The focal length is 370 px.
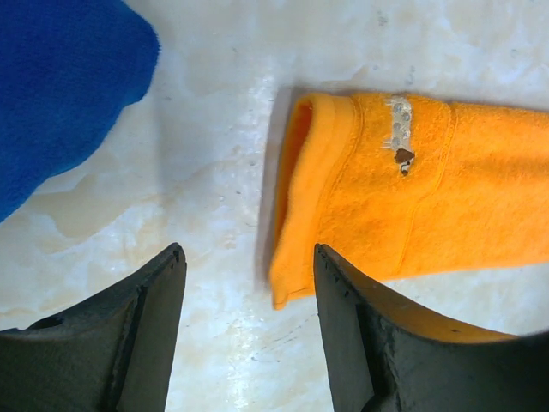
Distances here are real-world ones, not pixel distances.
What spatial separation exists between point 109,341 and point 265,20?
0.153 meters

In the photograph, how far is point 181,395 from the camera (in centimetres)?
23.4

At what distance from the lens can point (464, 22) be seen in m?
0.214

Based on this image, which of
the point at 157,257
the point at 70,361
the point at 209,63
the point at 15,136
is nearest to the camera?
the point at 70,361

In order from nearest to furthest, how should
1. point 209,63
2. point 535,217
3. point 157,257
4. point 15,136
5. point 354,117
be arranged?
point 15,136 < point 157,257 < point 209,63 < point 354,117 < point 535,217

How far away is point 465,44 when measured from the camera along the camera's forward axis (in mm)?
221

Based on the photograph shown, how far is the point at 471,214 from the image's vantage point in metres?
0.267

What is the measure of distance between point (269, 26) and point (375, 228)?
13.3 centimetres

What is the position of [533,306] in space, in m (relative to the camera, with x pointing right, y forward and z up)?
(0.250, 0.374, -0.098)

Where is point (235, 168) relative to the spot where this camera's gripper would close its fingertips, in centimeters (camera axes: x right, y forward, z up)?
(-1.0, 4.1, 3.9)

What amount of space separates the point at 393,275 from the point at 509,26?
0.169m

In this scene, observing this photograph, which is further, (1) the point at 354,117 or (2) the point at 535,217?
(2) the point at 535,217

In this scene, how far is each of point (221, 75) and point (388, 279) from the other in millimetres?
178

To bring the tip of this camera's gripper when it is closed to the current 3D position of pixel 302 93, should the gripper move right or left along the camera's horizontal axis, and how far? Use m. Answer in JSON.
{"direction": "right", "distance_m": 0.024}

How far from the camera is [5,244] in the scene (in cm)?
15.7

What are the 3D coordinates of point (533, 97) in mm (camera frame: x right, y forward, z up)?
(175, 261, 74)

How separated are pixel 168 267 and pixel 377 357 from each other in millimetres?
66

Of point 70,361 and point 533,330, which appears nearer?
point 70,361

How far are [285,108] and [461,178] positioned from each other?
13.0cm

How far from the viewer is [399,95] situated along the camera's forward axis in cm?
21.2

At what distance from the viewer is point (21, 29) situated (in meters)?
0.096

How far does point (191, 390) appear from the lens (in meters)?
0.236

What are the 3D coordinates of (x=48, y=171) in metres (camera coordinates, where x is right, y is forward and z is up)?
(-0.078, 0.122, 0.012)

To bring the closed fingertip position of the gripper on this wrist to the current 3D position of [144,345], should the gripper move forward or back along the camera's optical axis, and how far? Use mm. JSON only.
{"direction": "back", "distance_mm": 62}

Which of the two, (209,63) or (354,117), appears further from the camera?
(354,117)

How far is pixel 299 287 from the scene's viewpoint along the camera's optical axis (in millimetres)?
231

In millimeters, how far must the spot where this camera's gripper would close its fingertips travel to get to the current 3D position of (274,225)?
65
